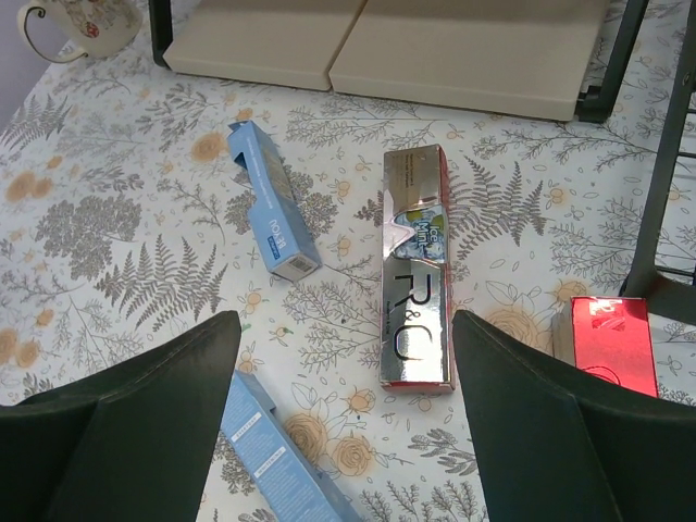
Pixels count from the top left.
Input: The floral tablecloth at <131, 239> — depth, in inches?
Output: roughly 17.8 inches
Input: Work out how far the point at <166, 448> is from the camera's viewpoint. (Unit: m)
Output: roughly 0.093 meters
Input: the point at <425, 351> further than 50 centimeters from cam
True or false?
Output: false
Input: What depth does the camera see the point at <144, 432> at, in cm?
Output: roughly 8.3 centimeters
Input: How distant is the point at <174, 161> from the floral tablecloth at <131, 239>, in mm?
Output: roughly 100 millimeters
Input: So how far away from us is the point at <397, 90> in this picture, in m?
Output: roughly 0.401 meters
